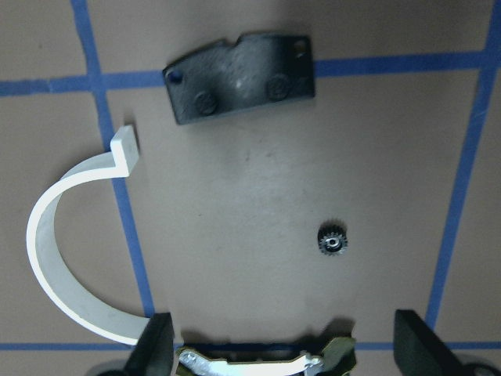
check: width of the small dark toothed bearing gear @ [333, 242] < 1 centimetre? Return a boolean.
false
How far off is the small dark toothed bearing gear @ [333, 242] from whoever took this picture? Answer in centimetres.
I'd say 26.9 centimetres.
